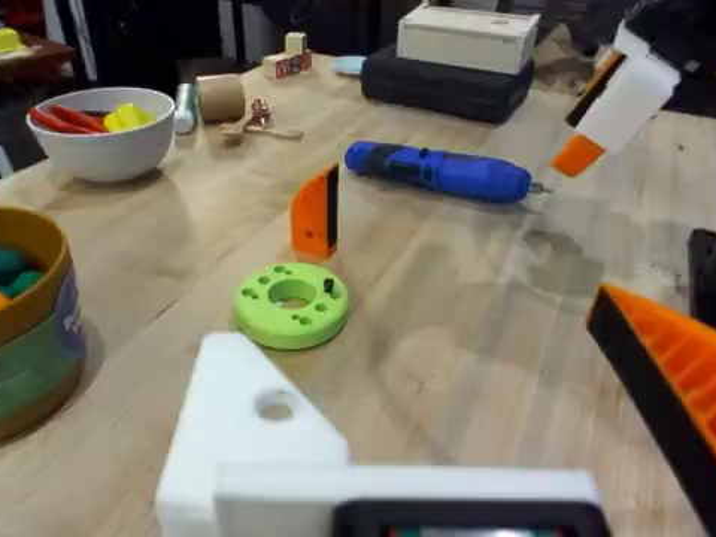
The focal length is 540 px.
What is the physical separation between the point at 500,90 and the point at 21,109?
3.298m

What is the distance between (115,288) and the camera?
451 millimetres

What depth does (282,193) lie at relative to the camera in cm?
59.8

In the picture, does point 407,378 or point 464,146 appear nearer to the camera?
point 407,378

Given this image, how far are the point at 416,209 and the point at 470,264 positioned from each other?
106 mm

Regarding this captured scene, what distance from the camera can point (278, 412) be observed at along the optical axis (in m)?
0.138

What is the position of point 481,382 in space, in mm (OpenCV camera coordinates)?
(86, 80, 381)

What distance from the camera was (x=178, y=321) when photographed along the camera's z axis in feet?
1.380

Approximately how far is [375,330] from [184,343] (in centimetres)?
14.4

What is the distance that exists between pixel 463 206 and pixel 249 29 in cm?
232.8

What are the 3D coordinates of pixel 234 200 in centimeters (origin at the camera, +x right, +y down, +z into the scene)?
(-13.2, -7.3, 57.9)

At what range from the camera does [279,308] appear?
0.406 m

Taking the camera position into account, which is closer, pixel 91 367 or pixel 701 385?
pixel 701 385

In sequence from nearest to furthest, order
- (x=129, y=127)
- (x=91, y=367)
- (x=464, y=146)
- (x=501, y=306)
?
(x=91, y=367)
(x=501, y=306)
(x=129, y=127)
(x=464, y=146)

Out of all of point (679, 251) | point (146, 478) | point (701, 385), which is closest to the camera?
point (701, 385)

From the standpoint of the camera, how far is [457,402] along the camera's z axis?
1.202 feet

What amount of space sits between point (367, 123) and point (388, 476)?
715mm

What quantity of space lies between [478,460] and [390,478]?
25.0 cm

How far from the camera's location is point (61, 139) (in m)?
0.531

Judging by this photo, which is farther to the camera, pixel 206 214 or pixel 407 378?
pixel 206 214

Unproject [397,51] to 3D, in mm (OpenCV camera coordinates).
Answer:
(60, -331, 834)

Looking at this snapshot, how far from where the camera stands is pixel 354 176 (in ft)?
2.083

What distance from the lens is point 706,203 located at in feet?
2.011
